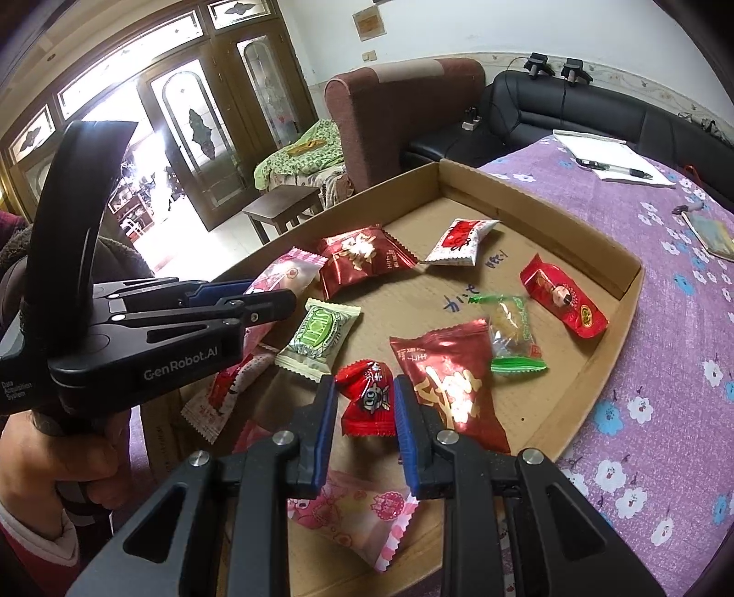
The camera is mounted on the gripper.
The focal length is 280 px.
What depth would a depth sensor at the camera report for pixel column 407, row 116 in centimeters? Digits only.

105

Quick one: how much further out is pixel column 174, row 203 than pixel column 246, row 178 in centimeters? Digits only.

81

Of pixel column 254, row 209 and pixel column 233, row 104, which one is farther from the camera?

pixel column 233, row 104

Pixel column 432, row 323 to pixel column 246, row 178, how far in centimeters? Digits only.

304

